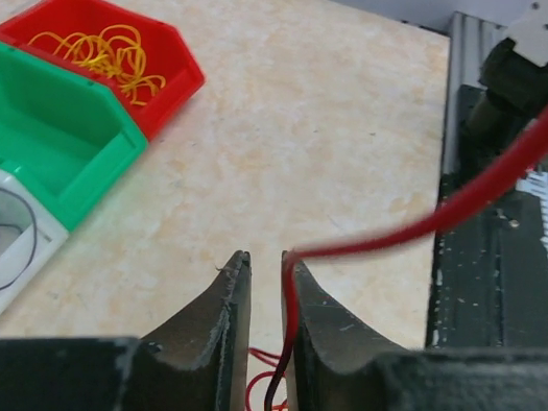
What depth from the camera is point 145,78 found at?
1.691ft

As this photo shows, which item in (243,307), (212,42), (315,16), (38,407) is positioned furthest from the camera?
(315,16)

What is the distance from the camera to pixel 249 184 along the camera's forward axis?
0.47m

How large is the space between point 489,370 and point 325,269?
39.7cm

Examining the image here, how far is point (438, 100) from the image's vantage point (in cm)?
61.4

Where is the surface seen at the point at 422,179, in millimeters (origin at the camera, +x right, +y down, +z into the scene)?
(169, -29, 518)

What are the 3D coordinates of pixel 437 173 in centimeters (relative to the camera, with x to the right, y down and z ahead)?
(19.1, -3.7, 52.8)

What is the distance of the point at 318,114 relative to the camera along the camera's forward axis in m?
0.56

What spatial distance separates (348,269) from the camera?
0.43 metres

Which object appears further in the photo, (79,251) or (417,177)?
(417,177)

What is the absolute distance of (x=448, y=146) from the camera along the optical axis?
1.818ft

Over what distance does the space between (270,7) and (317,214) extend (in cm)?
38.6

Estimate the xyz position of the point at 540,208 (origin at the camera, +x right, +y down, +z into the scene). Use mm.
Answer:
(301, 3, 512)

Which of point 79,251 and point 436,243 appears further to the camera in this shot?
point 436,243

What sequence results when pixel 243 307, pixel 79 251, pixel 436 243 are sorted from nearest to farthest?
pixel 243 307 < pixel 79 251 < pixel 436 243

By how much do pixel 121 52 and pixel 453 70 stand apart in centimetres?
46.2

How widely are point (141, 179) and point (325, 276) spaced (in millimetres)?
205

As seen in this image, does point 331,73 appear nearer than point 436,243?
No

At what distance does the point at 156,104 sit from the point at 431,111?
1.171 ft

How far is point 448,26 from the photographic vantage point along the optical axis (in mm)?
783

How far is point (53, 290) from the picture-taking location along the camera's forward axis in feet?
1.21

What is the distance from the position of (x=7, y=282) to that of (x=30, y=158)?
0.16m

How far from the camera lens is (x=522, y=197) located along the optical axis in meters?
0.52
